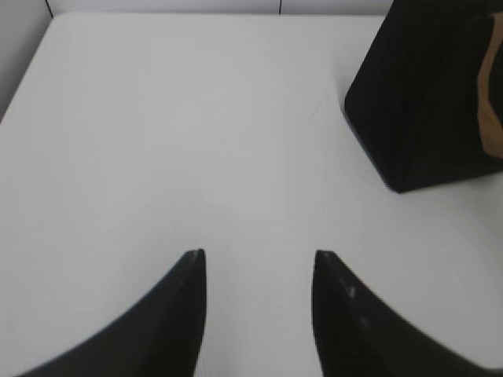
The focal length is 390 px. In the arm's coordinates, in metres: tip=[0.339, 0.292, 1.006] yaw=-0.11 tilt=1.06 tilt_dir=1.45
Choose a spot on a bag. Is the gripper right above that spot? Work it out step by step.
Bag: pixel (428, 94)
Where the gripper would land: below the image
Gap right in the image ≈ 0.169 m
Gap up in the image ≈ 0.250 m
Image right, in the arm's axes = (cos(yaw), sin(yaw)) = (cos(-0.11), sin(-0.11)) = (0.994, -0.110)
Image up, in the arm's axes = (-sin(yaw), cos(yaw)) = (0.110, 0.994)
Move = gap right × image right + gap up × image up = 0.169 × (0.994, -0.110) + 0.250 × (0.110, 0.994) = (0.195, 0.230) m
New position = tip + move = (0.339, 0.292) + (0.195, 0.230) = (0.534, 0.522) m
Length of the move = √(0.195² + 0.230²) = 0.302 m
Lined up (within 0.02 m)? 0.302 ≥ 0.02, so no
